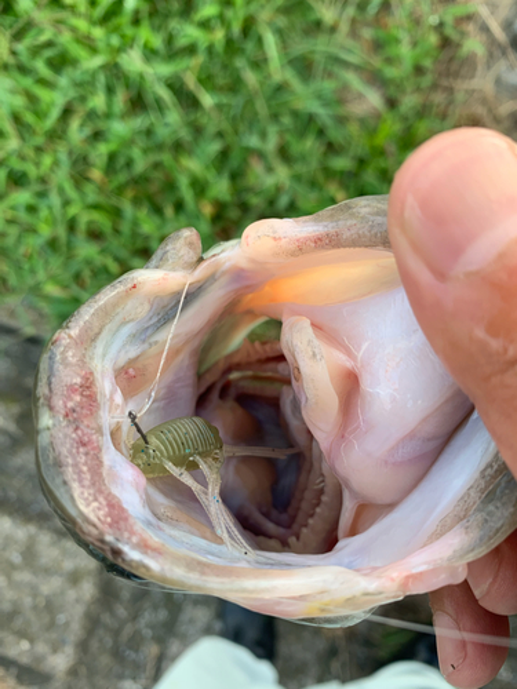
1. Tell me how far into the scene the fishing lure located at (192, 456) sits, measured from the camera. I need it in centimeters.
18.1
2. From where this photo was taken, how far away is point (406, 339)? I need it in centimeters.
18.3
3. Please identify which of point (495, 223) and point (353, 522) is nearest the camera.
point (495, 223)
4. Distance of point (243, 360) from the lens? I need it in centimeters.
23.4
